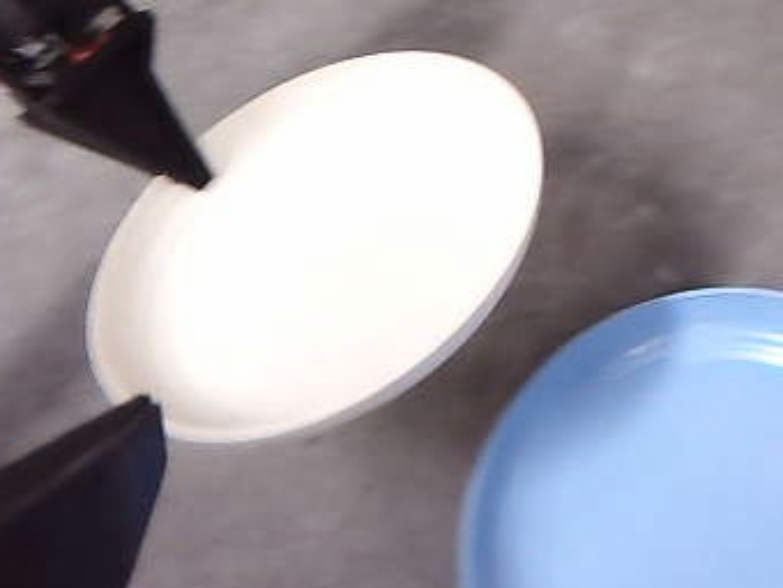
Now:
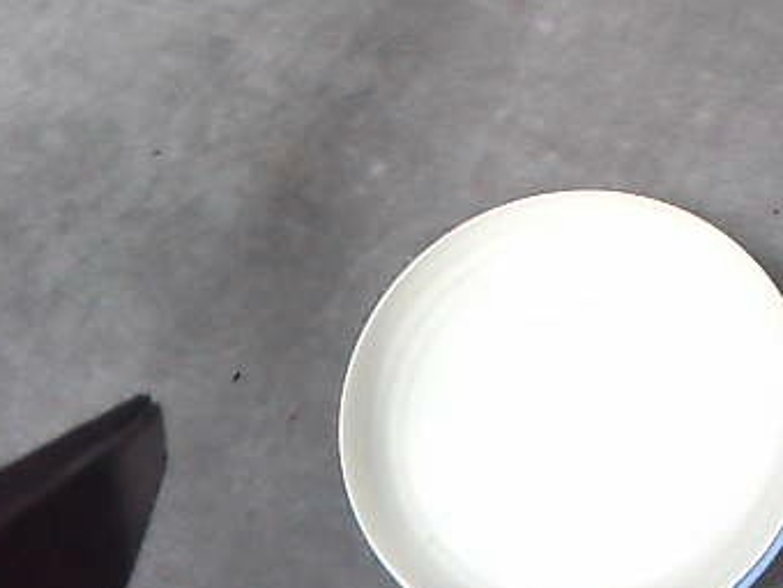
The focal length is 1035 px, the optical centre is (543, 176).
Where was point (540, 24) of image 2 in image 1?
[637, 66]
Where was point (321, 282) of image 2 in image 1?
hidden
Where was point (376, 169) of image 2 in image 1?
hidden
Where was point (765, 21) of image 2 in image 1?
out of view
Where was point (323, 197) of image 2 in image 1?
hidden
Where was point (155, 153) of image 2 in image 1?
hidden
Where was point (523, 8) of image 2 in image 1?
[621, 49]
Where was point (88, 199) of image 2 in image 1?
hidden
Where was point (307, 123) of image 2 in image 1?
hidden
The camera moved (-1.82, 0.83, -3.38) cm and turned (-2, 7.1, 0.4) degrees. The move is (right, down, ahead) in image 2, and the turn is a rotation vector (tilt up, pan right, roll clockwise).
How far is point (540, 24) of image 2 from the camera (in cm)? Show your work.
Same point in image 1: (637, 66)
Lens distortion: small
With the camera's turn undone = (637, 66) rotated by (2, -7.1, -0.4) degrees = (508, 30)
Shift in x = 508 - 540 = -32 px
Pixels from centre = 508 - 543 = -35 px
Depth = (focal length × move right - pixels from centre × move ahead) / shift = (1035 × (-1.82) - (-35) × (-3.38)) / (-32) = (-1883.7 - 118.3) / (-32) = -2002 / (-32) = 62.6 cm
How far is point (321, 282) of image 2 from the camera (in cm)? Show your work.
Same point in image 1: hidden, so can't triangulate
Depth ≈ 54.1 cm
